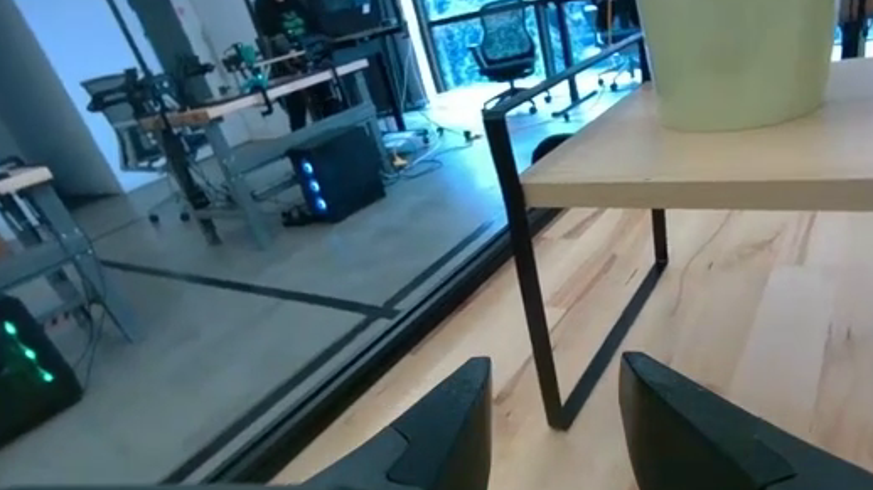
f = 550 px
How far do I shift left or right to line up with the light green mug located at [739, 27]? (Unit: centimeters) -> 8.8 centimetres right
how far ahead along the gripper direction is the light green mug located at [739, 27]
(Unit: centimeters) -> 15.4 centimetres
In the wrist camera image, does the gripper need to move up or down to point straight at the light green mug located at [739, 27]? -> up
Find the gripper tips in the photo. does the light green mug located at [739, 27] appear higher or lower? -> higher
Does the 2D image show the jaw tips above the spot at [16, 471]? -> yes
